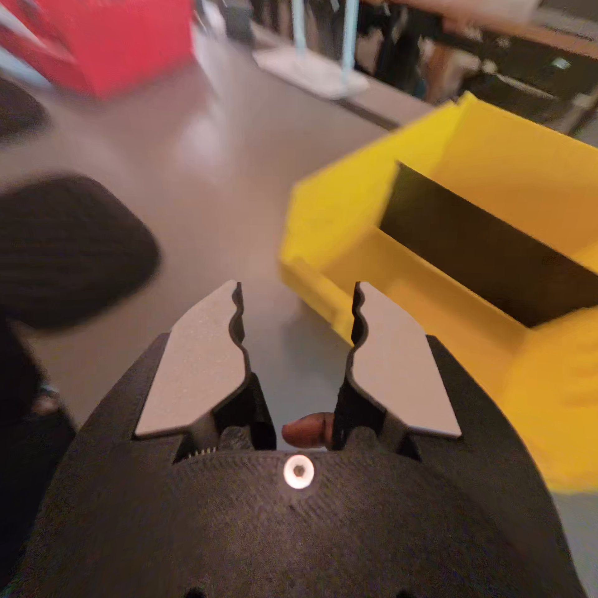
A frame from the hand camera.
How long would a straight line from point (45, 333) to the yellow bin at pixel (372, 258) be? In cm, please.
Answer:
Estimated: 29.6 cm.
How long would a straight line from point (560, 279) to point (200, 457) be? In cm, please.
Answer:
Estimated: 27.2 cm.
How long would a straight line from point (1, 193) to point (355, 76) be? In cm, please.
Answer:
Estimated: 67.1 cm.
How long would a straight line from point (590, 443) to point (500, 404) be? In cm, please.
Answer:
Estimated: 8.1 cm.
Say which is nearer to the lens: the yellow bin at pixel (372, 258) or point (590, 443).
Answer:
Point (590, 443), it seems.
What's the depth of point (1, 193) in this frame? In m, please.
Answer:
Around 0.247 m.
